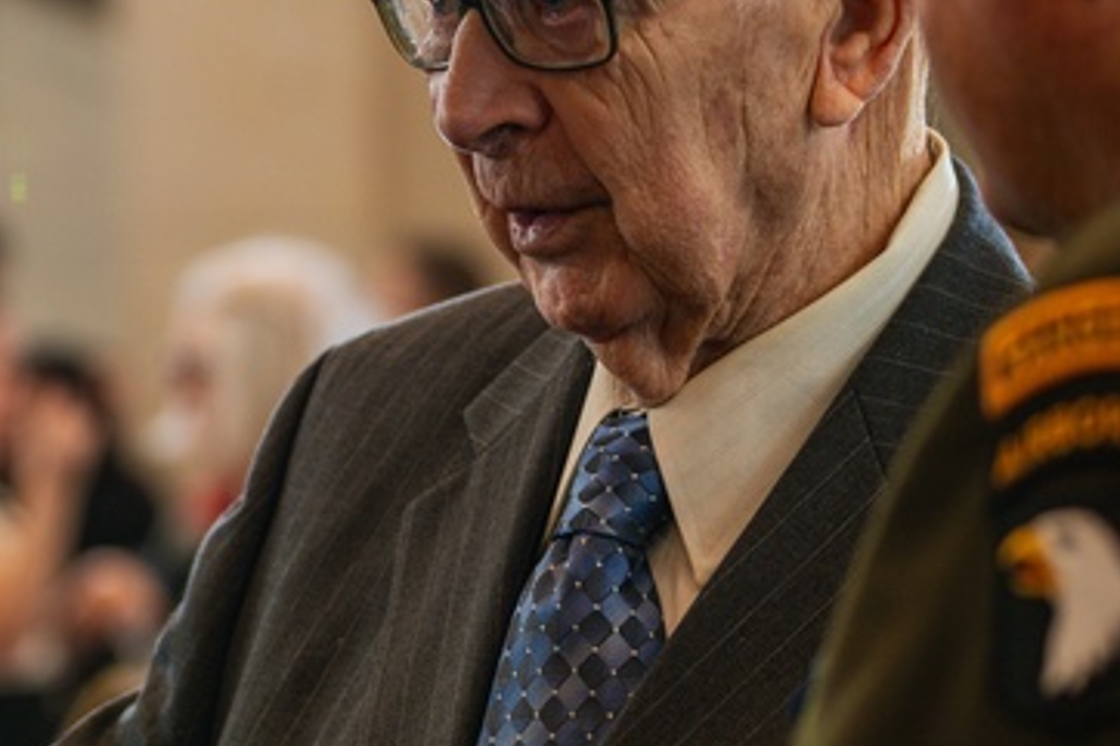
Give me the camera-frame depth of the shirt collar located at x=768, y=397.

Depth: 2.10 metres.

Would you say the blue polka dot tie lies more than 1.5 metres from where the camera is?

Yes.

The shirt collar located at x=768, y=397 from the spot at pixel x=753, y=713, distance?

I get 0.15 metres.

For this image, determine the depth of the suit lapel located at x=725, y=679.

I'd say 2.02 metres.

